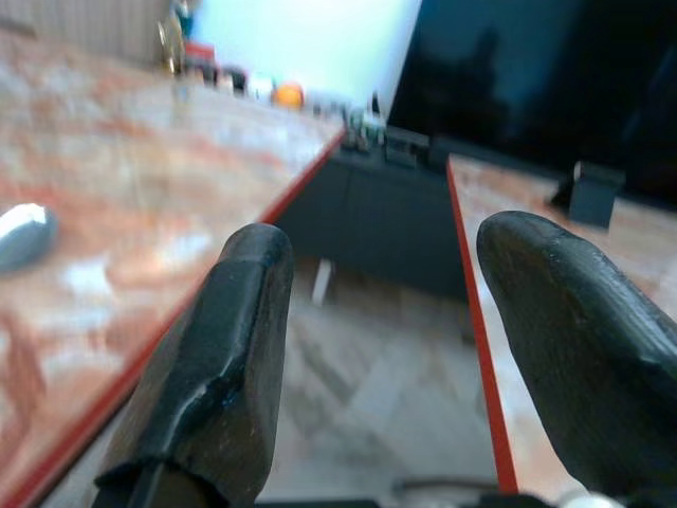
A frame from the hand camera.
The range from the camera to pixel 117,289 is twenty-seven centimetres.
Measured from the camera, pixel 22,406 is nineteen centimetres away.
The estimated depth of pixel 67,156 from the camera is forty-three centimetres.
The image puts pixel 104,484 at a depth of five centimetres.
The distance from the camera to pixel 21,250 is twenty-six centimetres.
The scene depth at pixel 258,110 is eighty centimetres.
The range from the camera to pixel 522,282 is eight centimetres.
